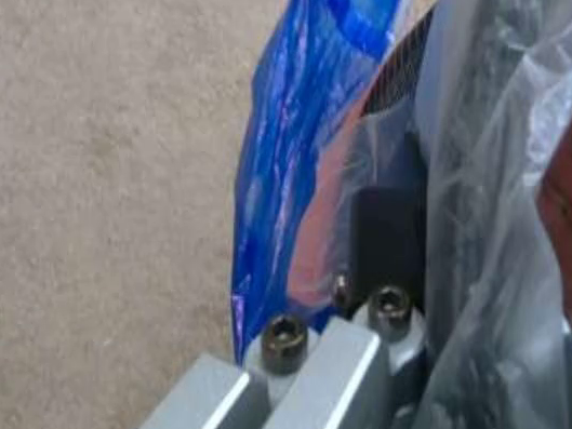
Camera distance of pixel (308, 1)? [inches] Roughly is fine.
6 inches
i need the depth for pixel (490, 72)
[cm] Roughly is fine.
9 centimetres
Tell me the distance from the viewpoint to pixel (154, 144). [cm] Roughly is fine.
47 centimetres
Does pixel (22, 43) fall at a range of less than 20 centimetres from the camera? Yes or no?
no
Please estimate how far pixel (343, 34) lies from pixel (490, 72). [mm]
51 millimetres
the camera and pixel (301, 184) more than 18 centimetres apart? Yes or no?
no
